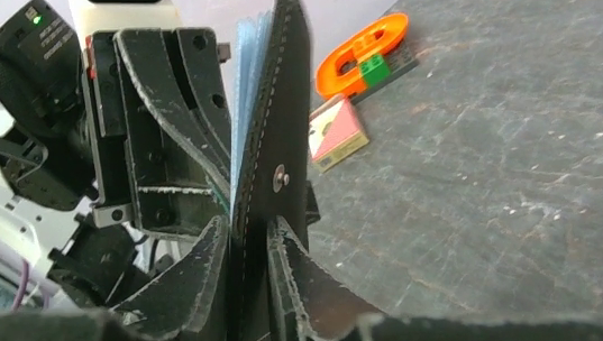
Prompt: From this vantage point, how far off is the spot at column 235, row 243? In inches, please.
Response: approximately 5.2 inches

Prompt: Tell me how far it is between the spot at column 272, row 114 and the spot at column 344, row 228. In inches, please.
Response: approximately 14.0 inches

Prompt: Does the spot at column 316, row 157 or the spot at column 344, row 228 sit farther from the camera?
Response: the spot at column 316, row 157

